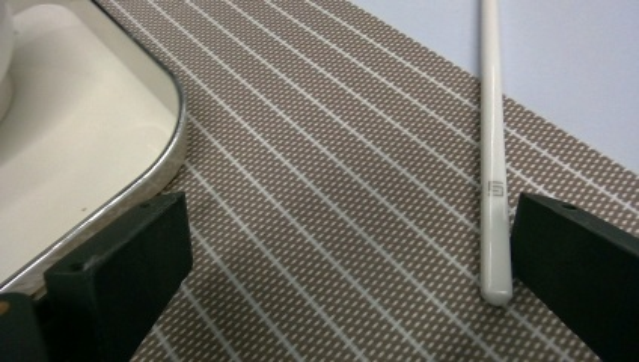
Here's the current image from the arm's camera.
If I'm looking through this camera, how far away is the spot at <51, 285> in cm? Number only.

5.2

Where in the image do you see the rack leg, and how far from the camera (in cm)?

can't see any rack leg

